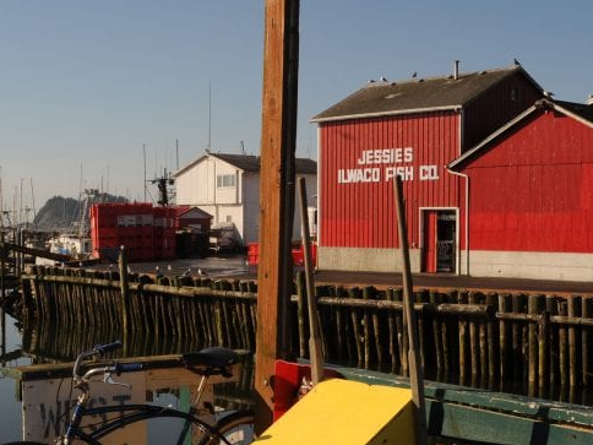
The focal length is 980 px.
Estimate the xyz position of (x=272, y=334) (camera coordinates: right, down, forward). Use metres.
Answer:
(-0.14, 0.65, 5.68)

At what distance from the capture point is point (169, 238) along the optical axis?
47606 mm

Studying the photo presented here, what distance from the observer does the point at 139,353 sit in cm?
2888

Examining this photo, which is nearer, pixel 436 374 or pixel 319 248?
pixel 436 374

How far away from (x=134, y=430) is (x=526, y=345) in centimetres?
1712

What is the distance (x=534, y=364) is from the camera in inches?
824

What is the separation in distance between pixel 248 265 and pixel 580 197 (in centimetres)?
1580

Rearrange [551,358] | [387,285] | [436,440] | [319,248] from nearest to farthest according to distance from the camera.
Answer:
[436,440] → [551,358] → [387,285] → [319,248]

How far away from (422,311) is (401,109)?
12.0m

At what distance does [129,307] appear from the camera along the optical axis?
32874mm

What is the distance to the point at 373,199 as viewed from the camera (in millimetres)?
33312

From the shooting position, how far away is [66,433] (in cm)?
491

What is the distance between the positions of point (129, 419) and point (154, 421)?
659 millimetres

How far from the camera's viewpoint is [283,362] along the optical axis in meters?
5.51

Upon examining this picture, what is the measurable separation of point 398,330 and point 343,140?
12477mm

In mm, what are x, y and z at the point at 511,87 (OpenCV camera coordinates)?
(7061, -4434, 33632)

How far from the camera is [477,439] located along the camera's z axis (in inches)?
181

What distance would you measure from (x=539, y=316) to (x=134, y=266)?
80.1 feet

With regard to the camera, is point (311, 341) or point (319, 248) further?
point (319, 248)

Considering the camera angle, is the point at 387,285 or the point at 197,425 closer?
the point at 197,425

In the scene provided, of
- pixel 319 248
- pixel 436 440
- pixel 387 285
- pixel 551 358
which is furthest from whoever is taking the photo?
pixel 319 248

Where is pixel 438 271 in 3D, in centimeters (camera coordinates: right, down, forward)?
(441, 156, 3132)

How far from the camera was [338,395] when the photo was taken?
4.56 meters
